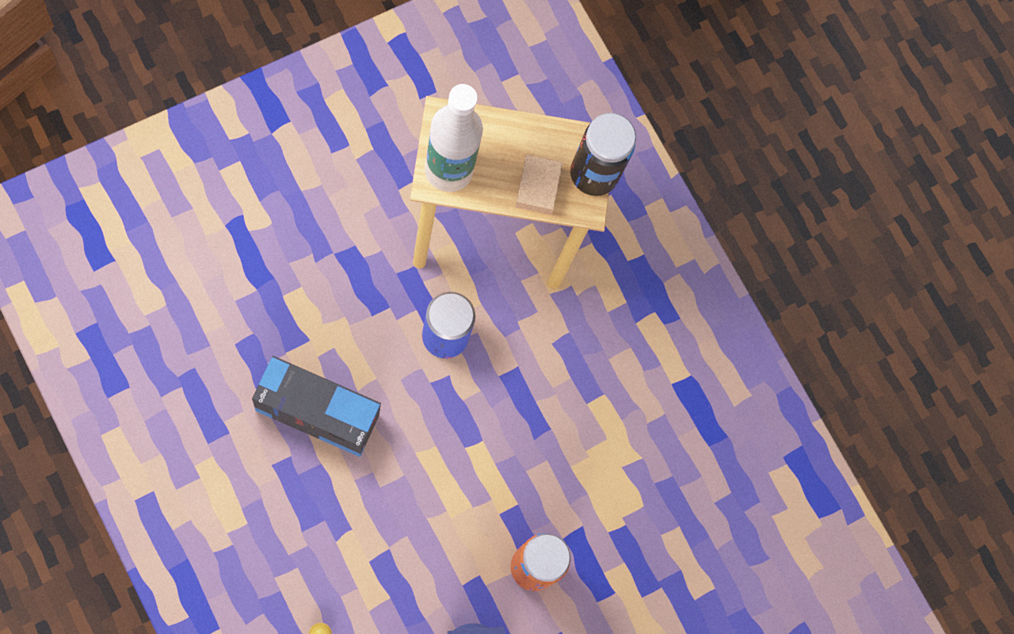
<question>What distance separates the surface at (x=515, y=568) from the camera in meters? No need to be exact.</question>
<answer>around 2.0 metres</answer>
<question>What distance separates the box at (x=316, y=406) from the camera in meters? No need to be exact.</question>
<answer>around 2.0 metres</answer>
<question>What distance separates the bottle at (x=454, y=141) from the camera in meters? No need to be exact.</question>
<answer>around 1.7 metres</answer>
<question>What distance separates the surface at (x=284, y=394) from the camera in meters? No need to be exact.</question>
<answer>around 2.0 metres</answer>
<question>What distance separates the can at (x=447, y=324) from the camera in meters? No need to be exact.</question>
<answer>around 2.0 metres</answer>
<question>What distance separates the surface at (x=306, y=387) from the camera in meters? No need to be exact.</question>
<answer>around 2.0 metres</answer>
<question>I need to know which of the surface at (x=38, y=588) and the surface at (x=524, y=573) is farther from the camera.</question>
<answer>the surface at (x=38, y=588)</answer>
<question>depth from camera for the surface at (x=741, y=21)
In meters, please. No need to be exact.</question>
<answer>around 3.2 metres</answer>
